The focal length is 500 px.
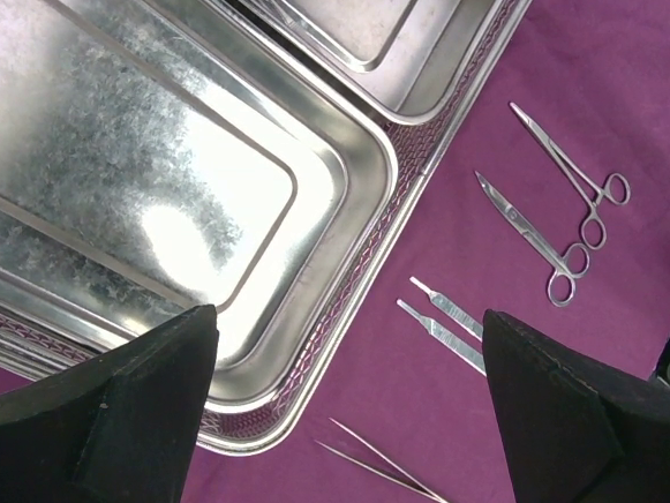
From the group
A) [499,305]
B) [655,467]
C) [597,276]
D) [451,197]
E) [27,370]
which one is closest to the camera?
[655,467]

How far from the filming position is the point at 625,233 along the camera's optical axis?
1.319 ft

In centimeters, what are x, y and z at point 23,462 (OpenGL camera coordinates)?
(-3.9, -2.7, -6.4)

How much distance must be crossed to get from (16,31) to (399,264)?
0.764ft

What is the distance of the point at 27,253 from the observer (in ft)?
0.779

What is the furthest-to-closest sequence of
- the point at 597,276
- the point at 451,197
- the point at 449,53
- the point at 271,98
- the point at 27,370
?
the point at 597,276 → the point at 451,197 → the point at 449,53 → the point at 271,98 → the point at 27,370

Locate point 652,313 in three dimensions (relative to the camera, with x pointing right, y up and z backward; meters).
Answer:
(0.279, -0.054, -0.422)

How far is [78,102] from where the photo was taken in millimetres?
241

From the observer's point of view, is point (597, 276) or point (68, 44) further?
point (597, 276)

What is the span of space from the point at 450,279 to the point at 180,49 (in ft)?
0.704

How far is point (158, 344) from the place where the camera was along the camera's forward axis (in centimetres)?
10.9

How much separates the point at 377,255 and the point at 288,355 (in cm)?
6.6

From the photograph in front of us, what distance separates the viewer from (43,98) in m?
0.236

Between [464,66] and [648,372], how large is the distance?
0.331 m

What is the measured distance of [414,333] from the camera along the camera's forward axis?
328 millimetres

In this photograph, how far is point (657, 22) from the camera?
1.321 feet

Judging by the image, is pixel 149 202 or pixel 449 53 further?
pixel 449 53

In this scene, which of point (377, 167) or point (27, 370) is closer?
point (27, 370)

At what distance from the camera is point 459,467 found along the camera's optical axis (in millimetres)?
348

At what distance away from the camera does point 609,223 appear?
39.4 cm

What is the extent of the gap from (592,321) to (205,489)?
1.025 ft

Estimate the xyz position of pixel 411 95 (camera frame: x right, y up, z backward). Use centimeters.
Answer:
(4.8, 9.8, -31.1)

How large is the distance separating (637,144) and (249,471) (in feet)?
1.268
